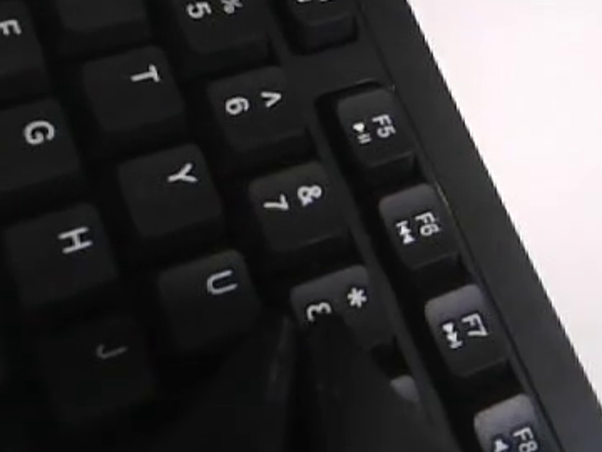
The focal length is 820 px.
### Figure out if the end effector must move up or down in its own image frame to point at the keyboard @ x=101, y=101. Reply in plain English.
In my own camera frame, to point at the keyboard @ x=101, y=101 I have to go up.

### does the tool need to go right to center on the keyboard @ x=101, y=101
No.

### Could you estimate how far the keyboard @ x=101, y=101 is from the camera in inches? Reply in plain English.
From the viewpoint of this photo, the keyboard @ x=101, y=101 is 5.4 inches away.

